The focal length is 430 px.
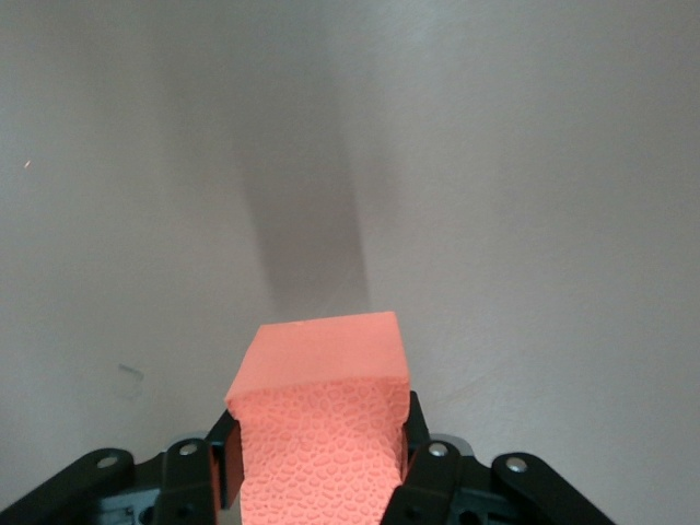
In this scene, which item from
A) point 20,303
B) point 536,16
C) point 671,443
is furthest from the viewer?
point 20,303

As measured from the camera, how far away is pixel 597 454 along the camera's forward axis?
284 millimetres

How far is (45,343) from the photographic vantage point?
12.29 inches

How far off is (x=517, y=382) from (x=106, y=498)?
24.9cm

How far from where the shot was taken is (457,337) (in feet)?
0.924

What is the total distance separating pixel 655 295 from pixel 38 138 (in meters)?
0.423

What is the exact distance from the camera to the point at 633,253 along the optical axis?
0.862 ft

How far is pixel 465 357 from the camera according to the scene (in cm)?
28.3

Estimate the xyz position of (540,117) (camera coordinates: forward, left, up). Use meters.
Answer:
(0.257, -0.114, 0.091)

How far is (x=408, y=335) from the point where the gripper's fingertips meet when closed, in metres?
0.131

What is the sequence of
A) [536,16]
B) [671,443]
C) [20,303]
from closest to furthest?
[536,16], [671,443], [20,303]

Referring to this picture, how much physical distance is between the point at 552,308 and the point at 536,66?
15.0cm

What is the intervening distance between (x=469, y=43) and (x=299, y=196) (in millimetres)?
140

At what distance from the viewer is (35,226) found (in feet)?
0.984

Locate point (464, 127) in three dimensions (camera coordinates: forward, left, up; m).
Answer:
(0.262, -0.069, 0.087)

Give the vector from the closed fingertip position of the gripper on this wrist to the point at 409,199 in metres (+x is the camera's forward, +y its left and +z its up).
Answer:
(0.107, -0.046, 0.106)

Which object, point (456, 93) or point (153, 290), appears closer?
point (456, 93)

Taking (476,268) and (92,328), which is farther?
(92,328)

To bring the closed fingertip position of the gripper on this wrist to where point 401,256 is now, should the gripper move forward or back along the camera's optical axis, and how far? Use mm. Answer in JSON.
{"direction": "forward", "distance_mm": 113}

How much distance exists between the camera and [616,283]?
0.266 meters

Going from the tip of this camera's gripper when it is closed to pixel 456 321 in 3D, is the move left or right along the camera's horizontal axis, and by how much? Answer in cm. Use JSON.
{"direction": "right", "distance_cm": 7.8}

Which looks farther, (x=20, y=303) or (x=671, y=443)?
(x=20, y=303)

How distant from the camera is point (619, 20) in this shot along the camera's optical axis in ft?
0.805

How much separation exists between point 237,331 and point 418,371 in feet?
0.419

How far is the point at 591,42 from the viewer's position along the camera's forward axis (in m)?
0.248

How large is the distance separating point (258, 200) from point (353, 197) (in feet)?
0.208

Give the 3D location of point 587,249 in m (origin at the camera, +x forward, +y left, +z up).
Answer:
(0.265, -0.148, 0.011)
